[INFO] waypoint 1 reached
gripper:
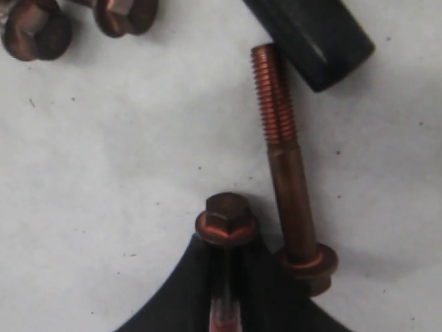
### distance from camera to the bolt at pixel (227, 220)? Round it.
Approx. 10 centimetres.

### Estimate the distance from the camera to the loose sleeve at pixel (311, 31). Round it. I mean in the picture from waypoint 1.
Approx. 8 centimetres.

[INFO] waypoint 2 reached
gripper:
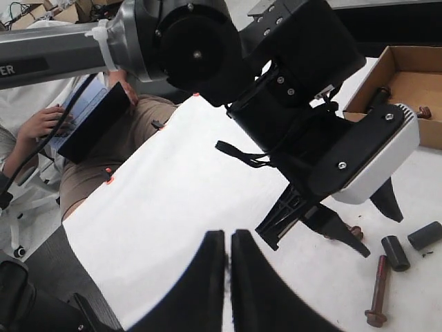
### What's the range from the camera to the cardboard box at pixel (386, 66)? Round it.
Approx. 54 centimetres.

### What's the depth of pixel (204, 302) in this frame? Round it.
Approx. 7 centimetres.

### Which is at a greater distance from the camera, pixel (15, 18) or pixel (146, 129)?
Pixel (15, 18).

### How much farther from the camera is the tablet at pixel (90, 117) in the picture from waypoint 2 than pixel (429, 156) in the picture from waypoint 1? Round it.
100 centimetres.

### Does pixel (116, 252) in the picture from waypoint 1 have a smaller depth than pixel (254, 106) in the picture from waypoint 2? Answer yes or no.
Yes.

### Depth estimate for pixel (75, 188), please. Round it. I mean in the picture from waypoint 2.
Approx. 107 centimetres.

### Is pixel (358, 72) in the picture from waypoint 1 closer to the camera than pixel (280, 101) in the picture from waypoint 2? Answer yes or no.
Yes.

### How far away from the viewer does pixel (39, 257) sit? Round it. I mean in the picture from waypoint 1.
Approx. 14 centimetres.

